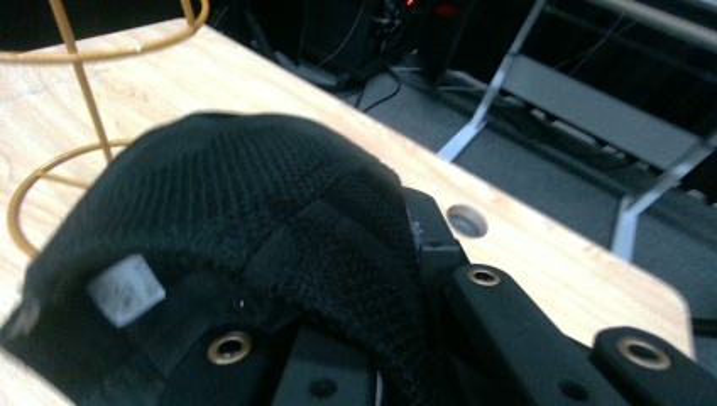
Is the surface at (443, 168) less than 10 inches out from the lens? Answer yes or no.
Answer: No.
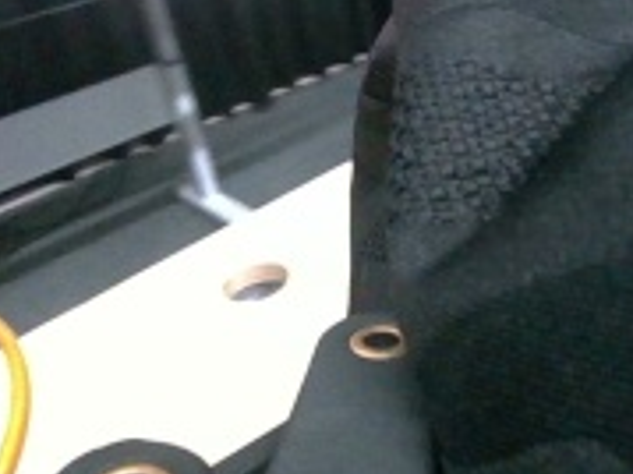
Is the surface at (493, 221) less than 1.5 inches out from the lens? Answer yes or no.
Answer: No.
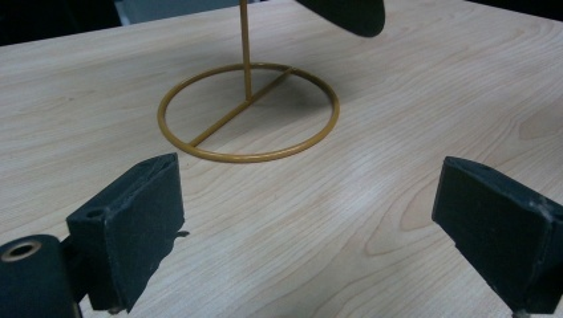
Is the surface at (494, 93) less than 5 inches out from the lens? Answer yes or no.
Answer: No.
